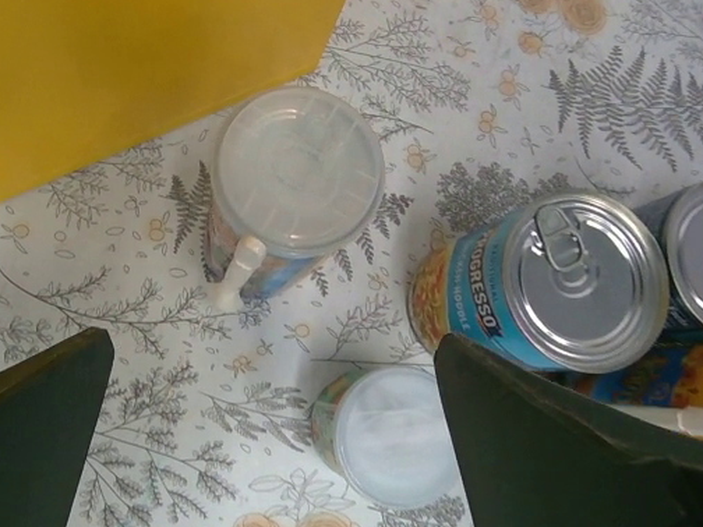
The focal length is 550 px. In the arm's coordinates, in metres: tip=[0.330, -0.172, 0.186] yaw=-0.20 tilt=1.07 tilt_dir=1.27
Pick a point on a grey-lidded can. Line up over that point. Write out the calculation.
Grey-lidded can: pixel (685, 220)
Going straight down, the gripper lands at: (217, 362)
Error right in the image ≈ 0.219 m
Error up in the image ≈ 0.067 m
Image right, in the arm's axes = (cos(yaw), sin(yaw)) = (cos(-0.20), sin(-0.20)) = (0.980, -0.199)
Image up, in the arm's axes = (-sin(yaw), cos(yaw)) = (0.199, 0.980)
Move = error right * image right + error up * image up = 0.219 * (0.980, -0.199) + 0.067 * (0.199, 0.980) = (0.228, 0.022) m
Target = tip + move = (0.330, -0.172) + (0.228, 0.022) = (0.558, -0.150) m
Distance to move = sqrt(0.228^2 + 0.022^2) = 0.229 m
Lined up already (within 0.02 m)? 0.229 >= 0.02, so no
